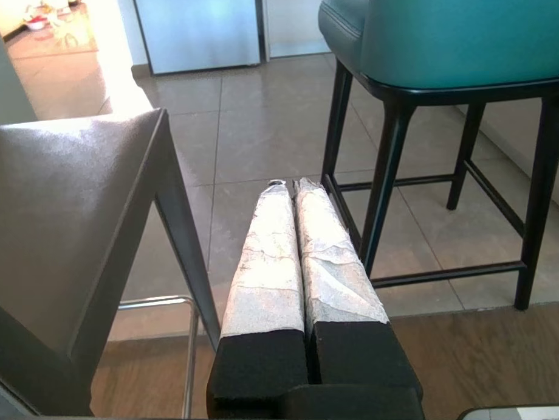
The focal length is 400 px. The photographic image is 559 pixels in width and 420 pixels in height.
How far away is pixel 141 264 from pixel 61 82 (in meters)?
1.768

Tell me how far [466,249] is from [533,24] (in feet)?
2.357

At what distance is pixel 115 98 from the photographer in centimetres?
207.5

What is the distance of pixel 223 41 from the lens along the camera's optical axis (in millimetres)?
2213

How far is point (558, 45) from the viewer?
54.9 centimetres

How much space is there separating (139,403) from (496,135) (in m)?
1.405

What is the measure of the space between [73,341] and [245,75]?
2.155m

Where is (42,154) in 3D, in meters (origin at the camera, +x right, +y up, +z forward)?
(-0.271, 0.063, 0.434)

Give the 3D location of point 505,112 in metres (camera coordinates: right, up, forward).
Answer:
(0.744, 0.320, 1.354)

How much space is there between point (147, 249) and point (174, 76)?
144.0 cm

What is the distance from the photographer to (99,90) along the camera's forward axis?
2.181 m

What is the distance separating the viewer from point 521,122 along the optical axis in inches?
50.48

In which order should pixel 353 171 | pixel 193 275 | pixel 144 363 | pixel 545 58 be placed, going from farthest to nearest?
pixel 353 171 → pixel 144 363 → pixel 193 275 → pixel 545 58

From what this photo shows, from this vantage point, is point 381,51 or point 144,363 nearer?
point 381,51

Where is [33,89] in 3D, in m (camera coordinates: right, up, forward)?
(-1.459, 0.712, 2.258)

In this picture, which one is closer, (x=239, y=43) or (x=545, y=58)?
(x=545, y=58)

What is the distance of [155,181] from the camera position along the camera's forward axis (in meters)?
0.444

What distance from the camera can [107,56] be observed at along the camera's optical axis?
8.662 feet

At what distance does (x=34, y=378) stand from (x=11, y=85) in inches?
45.74

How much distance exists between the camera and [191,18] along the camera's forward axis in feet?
6.929

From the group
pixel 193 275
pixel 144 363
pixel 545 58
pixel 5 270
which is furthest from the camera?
pixel 144 363

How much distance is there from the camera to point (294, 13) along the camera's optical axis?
7.428 ft

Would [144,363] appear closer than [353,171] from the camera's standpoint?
Yes
